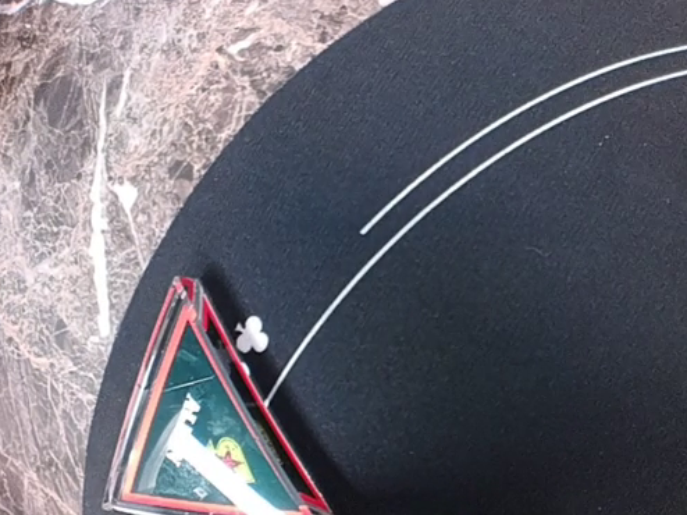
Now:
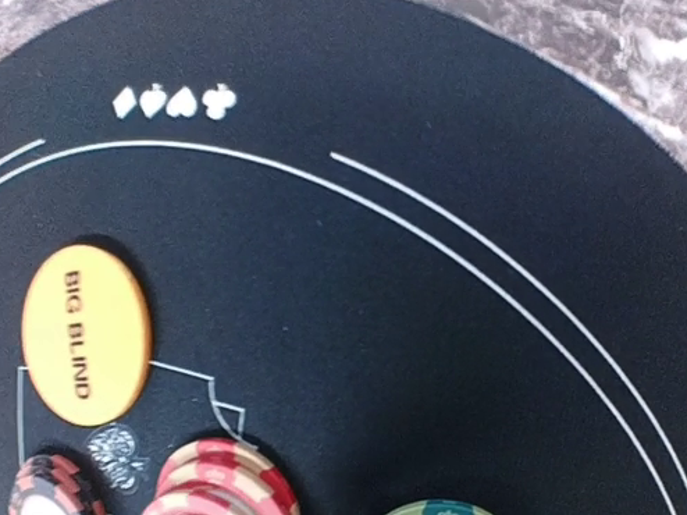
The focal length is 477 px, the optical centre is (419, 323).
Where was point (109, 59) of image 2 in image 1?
out of view
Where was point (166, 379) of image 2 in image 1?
out of view
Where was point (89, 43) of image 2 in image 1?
out of view
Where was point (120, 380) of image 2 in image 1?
out of view
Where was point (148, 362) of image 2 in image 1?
out of view
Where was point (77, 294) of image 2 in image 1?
out of view
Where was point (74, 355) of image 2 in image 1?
out of view
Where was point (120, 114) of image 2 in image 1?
out of view
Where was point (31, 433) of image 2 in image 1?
out of view
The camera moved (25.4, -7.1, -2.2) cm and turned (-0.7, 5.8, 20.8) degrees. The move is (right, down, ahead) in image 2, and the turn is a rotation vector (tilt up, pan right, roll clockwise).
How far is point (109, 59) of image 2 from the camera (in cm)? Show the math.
Match in image 1: out of view, so can't triangulate
Estimated depth ≈ 10.7 cm
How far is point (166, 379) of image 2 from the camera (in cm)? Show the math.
Match in image 1: out of view, so can't triangulate
Estimated depth ≈ 10.8 cm
